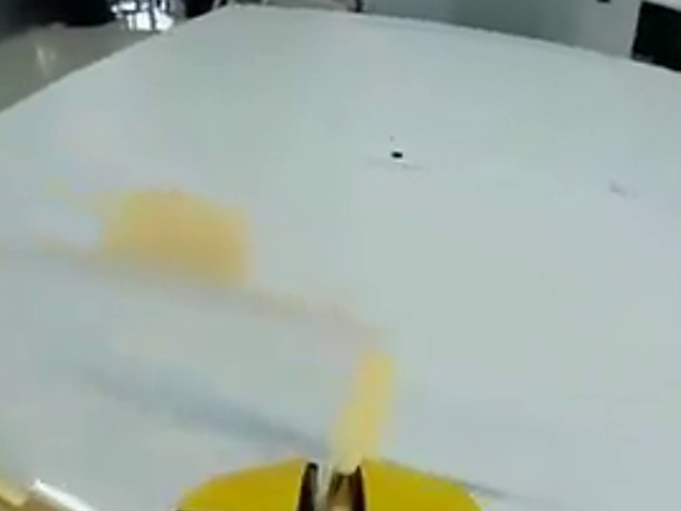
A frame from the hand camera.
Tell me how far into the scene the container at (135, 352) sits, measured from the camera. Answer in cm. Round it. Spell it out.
twenty-eight centimetres

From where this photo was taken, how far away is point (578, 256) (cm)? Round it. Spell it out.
thirty-six centimetres

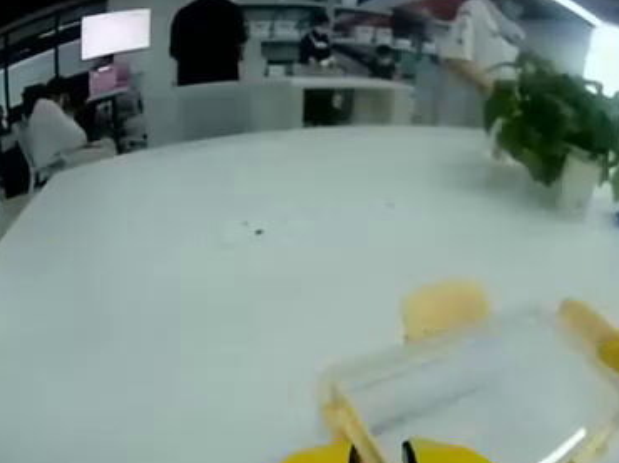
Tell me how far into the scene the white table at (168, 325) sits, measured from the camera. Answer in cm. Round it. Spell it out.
thirty-two centimetres

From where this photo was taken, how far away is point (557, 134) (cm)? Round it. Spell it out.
forty-eight centimetres

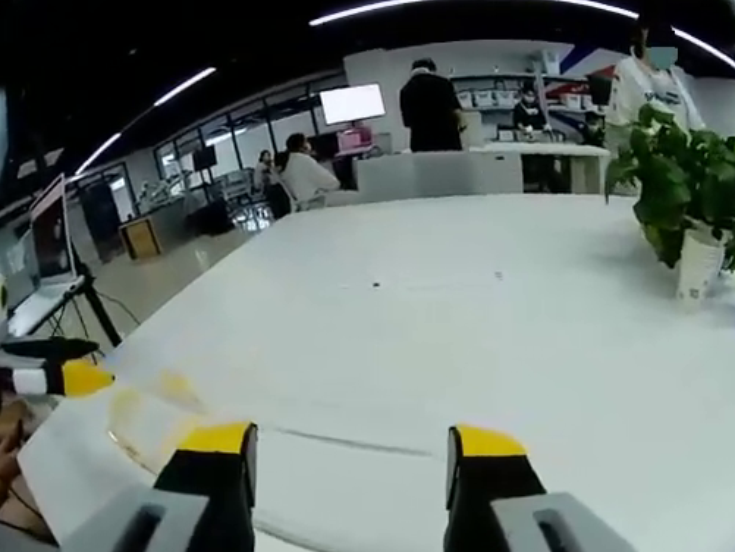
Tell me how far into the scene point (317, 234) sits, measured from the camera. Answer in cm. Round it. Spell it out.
eighty-two centimetres

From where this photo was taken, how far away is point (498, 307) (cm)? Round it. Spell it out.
forty centimetres

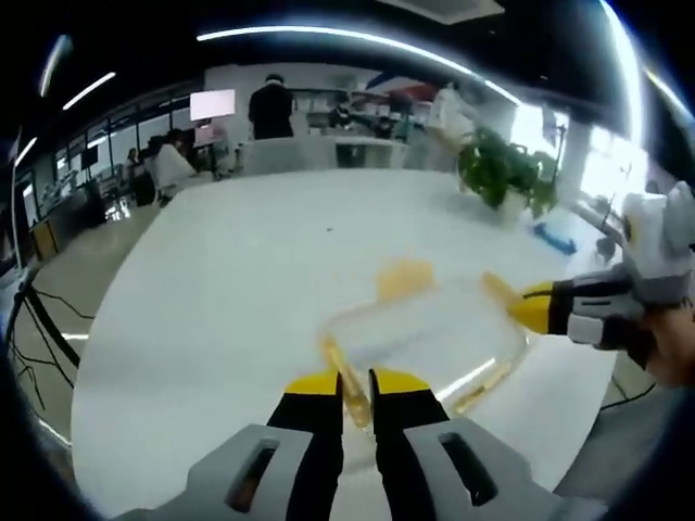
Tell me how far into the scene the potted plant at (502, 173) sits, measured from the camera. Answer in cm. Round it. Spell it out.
fifty-two centimetres

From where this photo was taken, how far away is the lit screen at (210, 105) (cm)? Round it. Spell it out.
one hundred eighty-two centimetres

